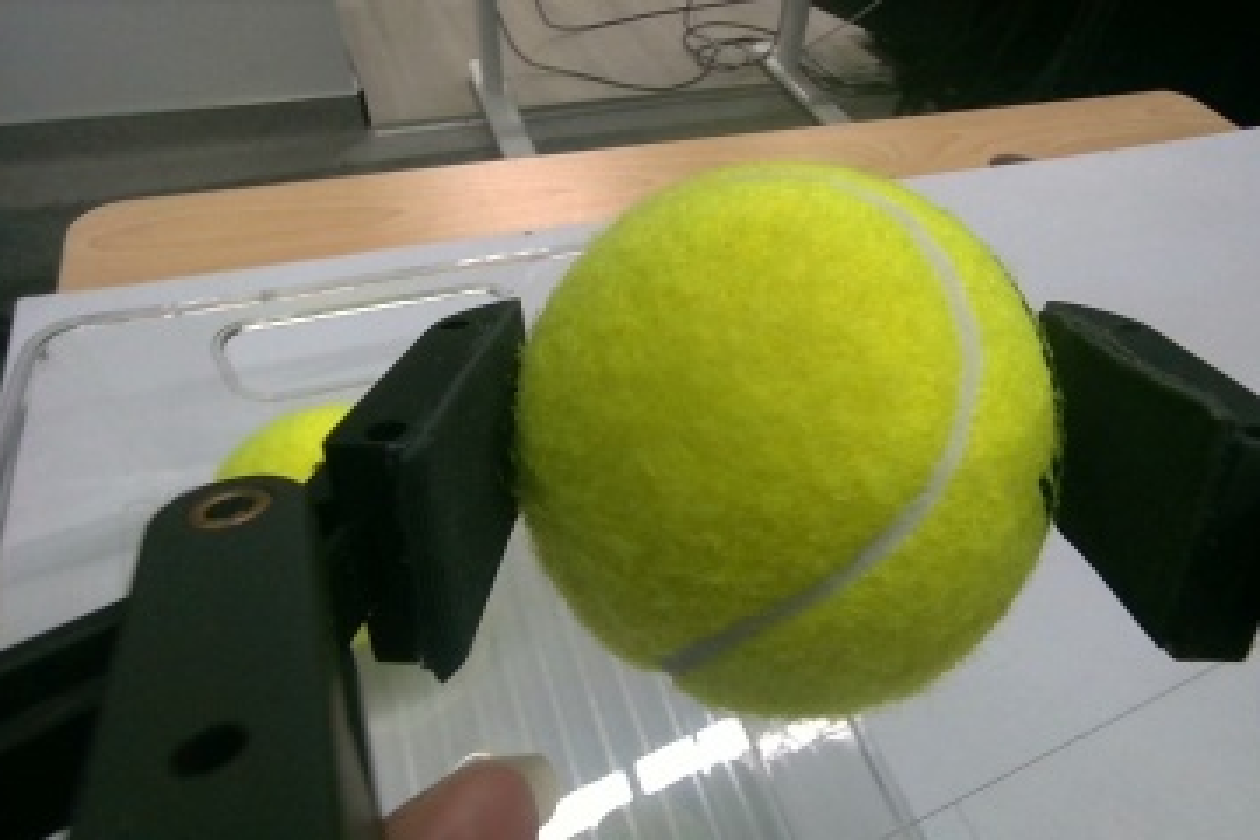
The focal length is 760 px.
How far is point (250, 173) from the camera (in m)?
1.45
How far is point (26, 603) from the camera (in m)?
0.22
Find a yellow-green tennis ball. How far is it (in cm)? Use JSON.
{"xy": [785, 446], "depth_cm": 7.8}
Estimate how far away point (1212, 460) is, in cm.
7.7
